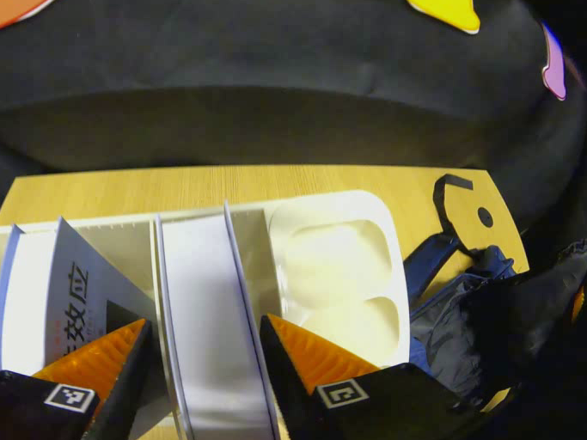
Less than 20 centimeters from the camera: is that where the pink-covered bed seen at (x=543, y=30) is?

There isn't a pink-covered bed in this view.

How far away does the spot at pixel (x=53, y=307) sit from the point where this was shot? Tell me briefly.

About 7.3 centimeters.

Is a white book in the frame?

Yes.

